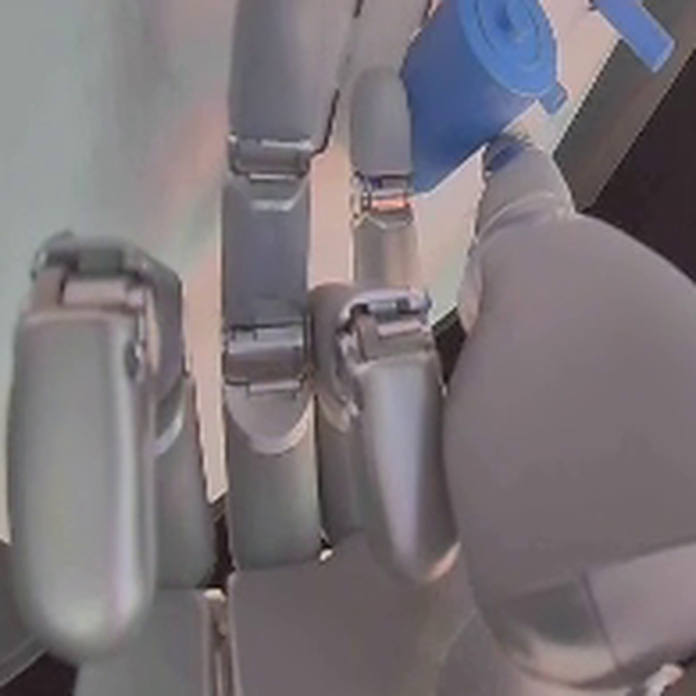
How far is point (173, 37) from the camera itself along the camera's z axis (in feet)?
0.300

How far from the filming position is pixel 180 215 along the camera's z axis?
0.438 ft

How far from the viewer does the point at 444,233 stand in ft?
0.910

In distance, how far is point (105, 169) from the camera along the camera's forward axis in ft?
0.346

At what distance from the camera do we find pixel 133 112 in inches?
3.91

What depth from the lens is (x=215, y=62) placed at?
10.3cm
